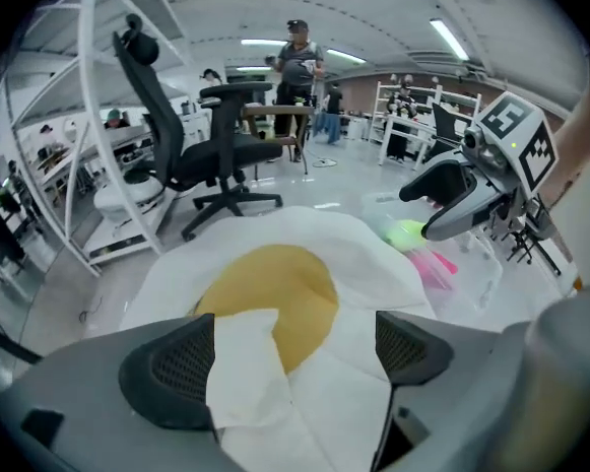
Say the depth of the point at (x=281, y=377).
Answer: 23.7 centimetres
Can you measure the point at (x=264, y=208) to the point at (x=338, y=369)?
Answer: 98.7 centimetres
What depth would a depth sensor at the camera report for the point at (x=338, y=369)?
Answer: 28.1 centimetres
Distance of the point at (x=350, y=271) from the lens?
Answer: 44.8 centimetres
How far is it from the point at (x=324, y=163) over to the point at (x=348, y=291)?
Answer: 188.7 centimetres
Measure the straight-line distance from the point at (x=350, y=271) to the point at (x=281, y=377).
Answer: 33.7 centimetres
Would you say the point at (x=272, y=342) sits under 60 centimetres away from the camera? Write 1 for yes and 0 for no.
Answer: 1
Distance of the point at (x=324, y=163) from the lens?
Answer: 191.7 centimetres
